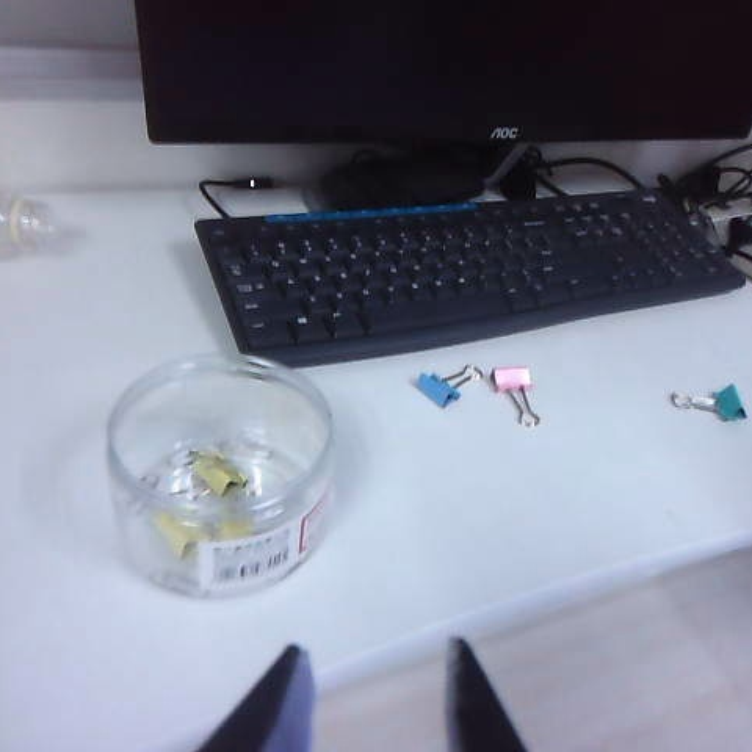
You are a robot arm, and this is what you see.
From the wrist camera's view, if the gripper slides left, is it moving toward or away from the pink clip seen at 511,376? Away from
If the pink clip seen at 511,376 slid sideways at a constant speed, which way, right or left, would get it out of the photo later? Left
